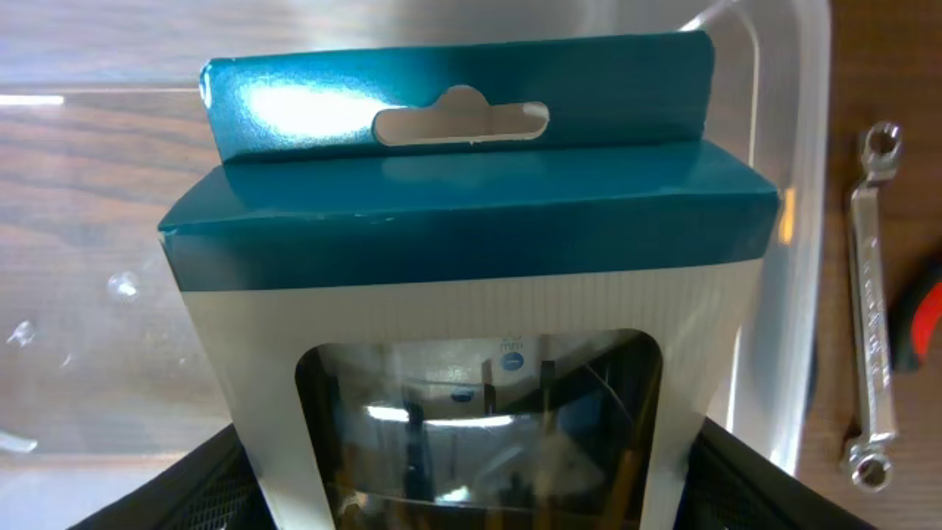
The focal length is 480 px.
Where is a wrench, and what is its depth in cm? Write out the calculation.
Location: (869, 311)
Endpoints: (870, 489), (876, 124)
Size in pixels = sqrt((876 - 870)^2 + (489 - 124)^2) = 365 px
Physical size: about 17.1 cm
Depth = focal length * physical size / size in pixels = 480 * 17.1 / 365 = 22.5 cm
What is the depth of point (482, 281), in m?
0.059
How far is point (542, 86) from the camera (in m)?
0.065
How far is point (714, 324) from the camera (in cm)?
6.2
